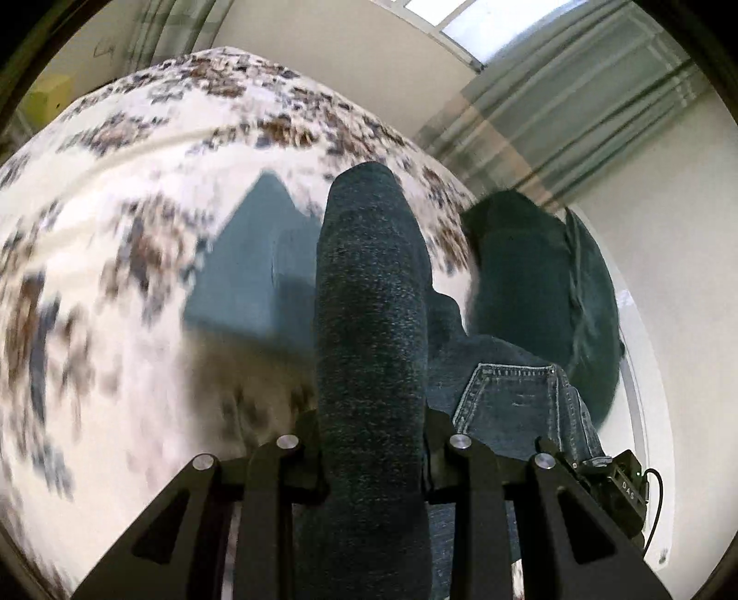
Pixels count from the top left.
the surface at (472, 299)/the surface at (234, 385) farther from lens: surface at (472, 299)
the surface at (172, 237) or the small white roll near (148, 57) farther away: Not visible
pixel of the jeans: (369, 323)
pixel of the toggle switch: No toggle switch visible
